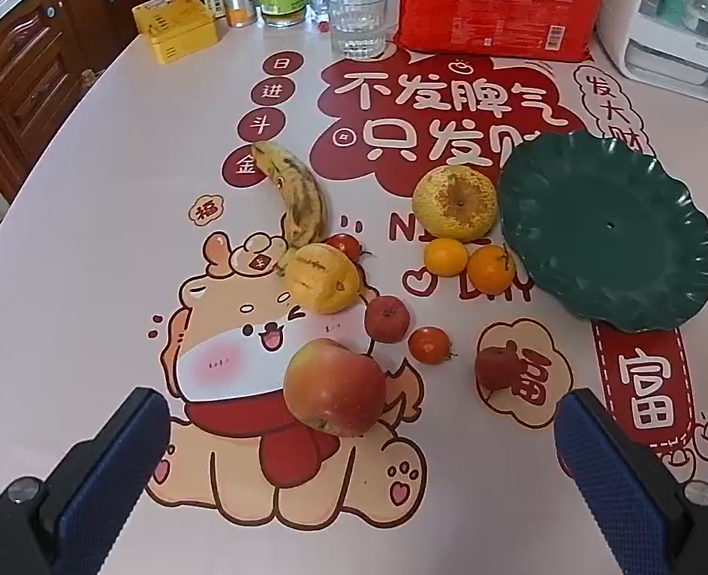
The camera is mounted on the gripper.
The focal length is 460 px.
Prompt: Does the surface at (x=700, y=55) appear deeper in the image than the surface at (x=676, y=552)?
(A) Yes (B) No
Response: (A)

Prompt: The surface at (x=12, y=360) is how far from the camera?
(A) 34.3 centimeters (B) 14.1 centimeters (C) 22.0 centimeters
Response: (A)

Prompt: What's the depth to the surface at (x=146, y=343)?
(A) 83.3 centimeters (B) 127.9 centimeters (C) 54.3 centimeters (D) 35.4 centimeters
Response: (D)

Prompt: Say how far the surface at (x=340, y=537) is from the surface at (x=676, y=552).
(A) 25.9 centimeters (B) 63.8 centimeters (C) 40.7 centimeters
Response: (A)

